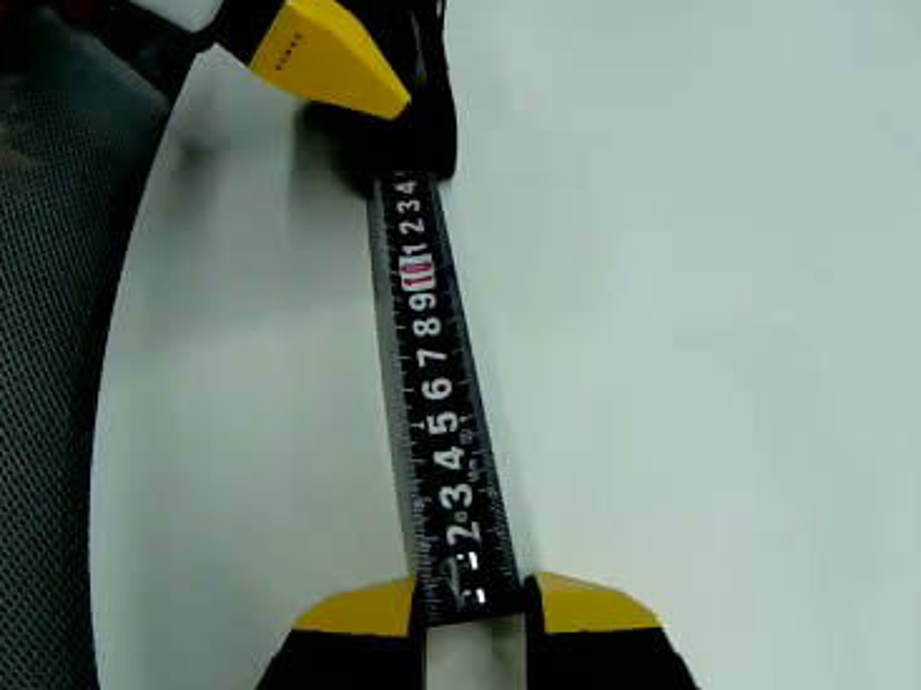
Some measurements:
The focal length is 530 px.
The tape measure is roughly 2.3 cm across.
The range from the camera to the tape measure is 11.0 cm.
